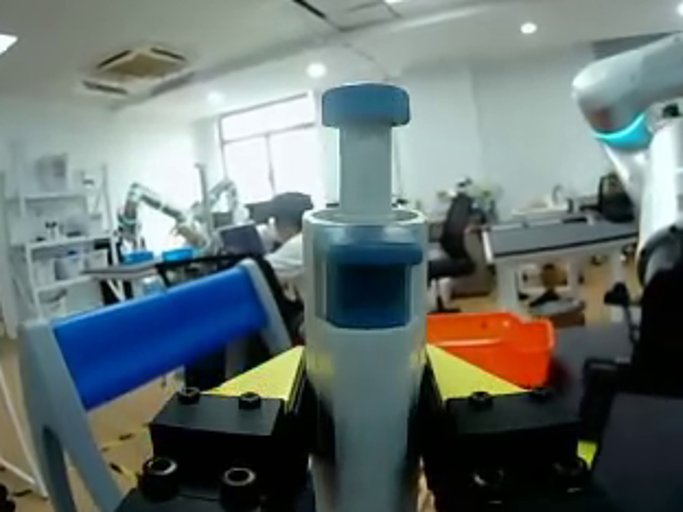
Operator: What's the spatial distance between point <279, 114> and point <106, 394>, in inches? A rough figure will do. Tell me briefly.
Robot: The direct distance between point <279, 114> and point <106, 394> works out to 240 in.
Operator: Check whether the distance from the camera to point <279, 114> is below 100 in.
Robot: no
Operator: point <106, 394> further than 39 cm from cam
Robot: no
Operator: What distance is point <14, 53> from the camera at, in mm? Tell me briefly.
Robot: Measured from the camera, point <14, 53> is 2978 mm away.
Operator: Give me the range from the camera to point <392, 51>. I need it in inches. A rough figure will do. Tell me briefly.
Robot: The z-distance from the camera to point <392, 51> is 181 in.
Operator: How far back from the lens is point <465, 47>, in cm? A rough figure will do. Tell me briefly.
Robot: Relative to the camera, point <465, 47> sits at a depth of 459 cm.
